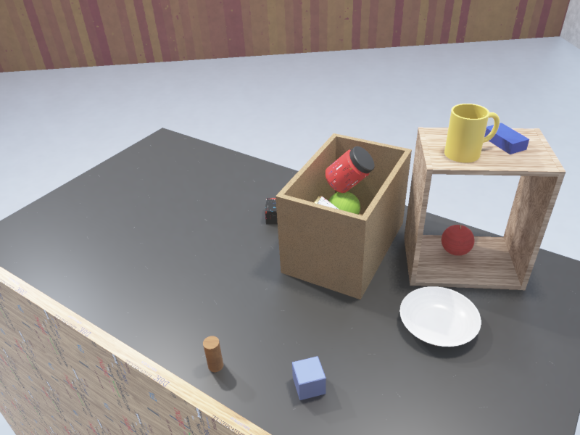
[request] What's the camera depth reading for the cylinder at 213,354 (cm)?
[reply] Approx. 94.9 cm.
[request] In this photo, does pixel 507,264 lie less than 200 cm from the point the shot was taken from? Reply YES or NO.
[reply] YES.
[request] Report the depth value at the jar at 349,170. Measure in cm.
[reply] Approx. 112.1 cm.
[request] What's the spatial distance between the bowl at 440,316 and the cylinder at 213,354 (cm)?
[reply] Approx. 47.5 cm.
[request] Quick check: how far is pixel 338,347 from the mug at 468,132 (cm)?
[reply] Approx. 48.4 cm.
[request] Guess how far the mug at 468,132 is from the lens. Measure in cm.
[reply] Approx. 93.3 cm.
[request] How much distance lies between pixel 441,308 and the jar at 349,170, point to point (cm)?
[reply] Approx. 35.6 cm.
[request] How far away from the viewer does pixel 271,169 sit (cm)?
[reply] Approx. 155.9 cm.
